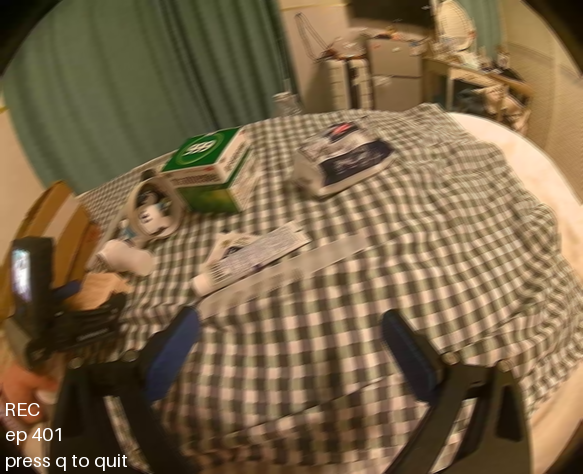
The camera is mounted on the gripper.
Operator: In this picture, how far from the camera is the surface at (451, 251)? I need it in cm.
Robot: About 17 centimeters.
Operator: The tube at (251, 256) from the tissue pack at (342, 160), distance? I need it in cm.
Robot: About 14 centimeters.
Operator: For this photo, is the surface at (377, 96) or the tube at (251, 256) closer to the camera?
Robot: The tube at (251, 256).
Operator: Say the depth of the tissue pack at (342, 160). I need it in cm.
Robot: About 23 centimeters.
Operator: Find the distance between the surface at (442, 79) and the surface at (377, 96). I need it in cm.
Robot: About 63 centimeters.
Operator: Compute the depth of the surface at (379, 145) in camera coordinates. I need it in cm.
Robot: About 23 centimeters.
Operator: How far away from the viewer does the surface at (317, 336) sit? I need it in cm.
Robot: About 16 centimeters.
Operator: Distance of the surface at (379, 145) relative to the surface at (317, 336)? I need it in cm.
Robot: About 22 centimeters.
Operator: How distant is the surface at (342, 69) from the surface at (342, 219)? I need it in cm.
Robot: About 142 centimeters.
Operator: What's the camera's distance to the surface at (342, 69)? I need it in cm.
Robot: About 109 centimeters.
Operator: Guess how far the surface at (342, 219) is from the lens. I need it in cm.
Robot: About 21 centimeters.
